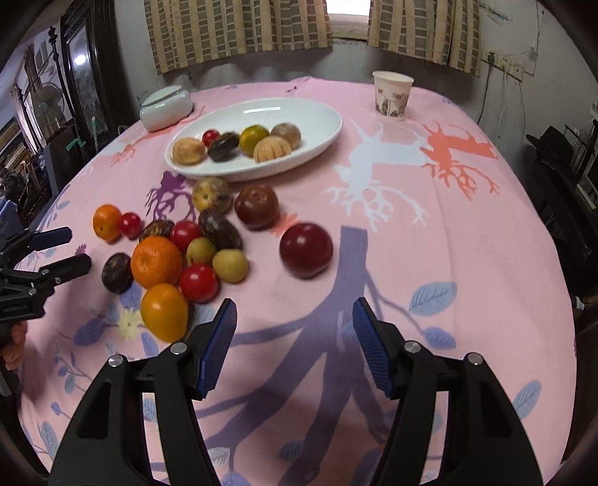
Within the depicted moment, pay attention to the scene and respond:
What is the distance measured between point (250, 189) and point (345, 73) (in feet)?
3.150

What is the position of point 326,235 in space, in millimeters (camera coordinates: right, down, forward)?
(21, -6, 161)

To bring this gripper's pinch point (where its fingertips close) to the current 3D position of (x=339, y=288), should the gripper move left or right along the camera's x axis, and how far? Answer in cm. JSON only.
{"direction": "right", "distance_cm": 3.2}

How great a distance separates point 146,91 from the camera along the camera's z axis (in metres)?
0.987

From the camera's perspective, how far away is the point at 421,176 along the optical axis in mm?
232

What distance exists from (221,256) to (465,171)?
0.986ft

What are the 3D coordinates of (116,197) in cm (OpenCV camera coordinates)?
(-28.1, -7.4, 27.4)

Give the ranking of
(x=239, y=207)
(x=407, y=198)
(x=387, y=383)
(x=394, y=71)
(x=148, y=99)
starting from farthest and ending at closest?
(x=394, y=71)
(x=148, y=99)
(x=407, y=198)
(x=239, y=207)
(x=387, y=383)

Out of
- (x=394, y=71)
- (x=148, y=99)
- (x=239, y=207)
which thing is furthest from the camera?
(x=394, y=71)

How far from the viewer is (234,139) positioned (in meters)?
0.264

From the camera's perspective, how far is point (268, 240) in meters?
0.199

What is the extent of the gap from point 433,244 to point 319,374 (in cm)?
14.3

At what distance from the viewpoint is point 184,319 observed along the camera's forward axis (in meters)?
0.143

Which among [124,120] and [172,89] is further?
[124,120]

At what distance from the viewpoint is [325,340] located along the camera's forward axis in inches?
5.66

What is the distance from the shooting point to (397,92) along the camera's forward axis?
29.0cm

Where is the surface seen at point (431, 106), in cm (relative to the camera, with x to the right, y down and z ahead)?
(30.6, -31.2, 38.5)

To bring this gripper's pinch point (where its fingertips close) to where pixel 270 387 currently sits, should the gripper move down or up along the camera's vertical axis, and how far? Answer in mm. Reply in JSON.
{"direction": "down", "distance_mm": 55}

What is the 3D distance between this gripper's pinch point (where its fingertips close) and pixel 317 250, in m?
0.044

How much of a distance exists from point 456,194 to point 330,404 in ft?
0.784

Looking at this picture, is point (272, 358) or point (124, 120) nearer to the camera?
point (272, 358)

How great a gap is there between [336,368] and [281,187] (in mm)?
186

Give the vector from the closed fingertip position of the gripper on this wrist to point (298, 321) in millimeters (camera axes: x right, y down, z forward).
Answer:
(1, 17, 25)

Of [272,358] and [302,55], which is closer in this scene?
[272,358]

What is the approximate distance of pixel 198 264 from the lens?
0.164 metres

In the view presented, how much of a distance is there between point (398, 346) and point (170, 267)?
0.162 meters

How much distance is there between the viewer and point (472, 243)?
0.555ft
